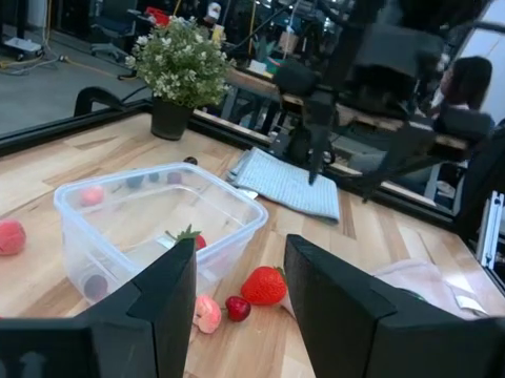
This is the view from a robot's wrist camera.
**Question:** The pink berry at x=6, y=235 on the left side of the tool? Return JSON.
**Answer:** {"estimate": true}

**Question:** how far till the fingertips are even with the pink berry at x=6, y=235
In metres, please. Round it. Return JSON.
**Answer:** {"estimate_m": 0.16}

